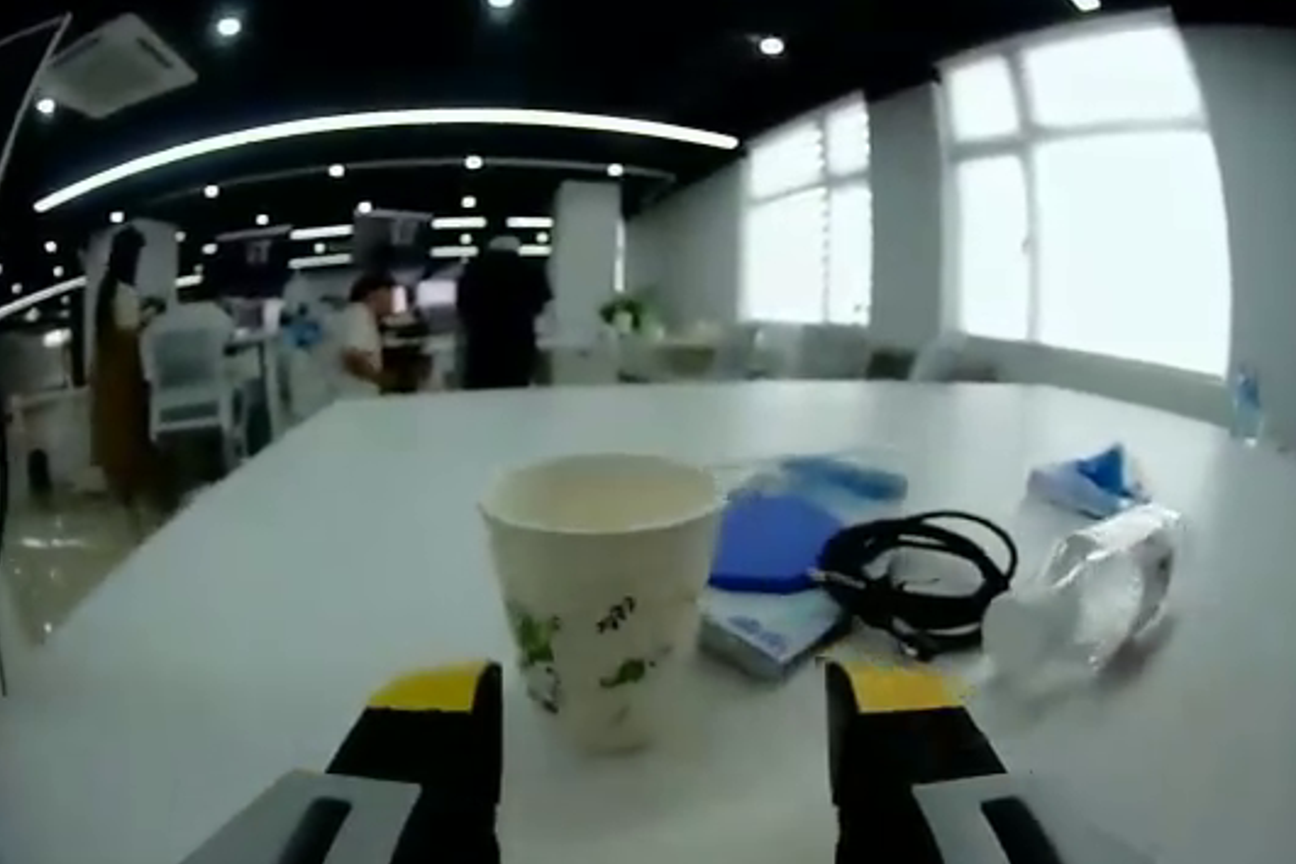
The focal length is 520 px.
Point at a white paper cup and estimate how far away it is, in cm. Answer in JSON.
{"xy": [604, 535], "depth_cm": 11.5}
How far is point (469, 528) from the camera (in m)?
0.31
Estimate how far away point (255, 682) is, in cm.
13.9
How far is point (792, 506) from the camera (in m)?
0.32
